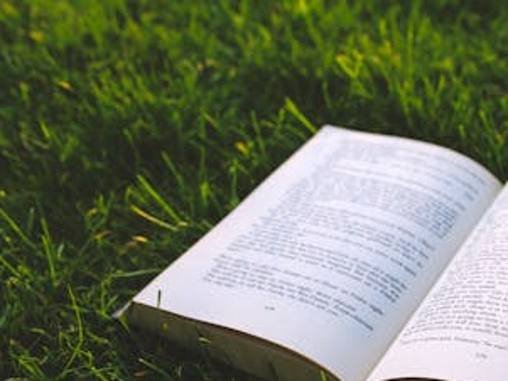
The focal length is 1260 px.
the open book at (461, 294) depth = 24 in
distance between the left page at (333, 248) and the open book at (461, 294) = 3 in
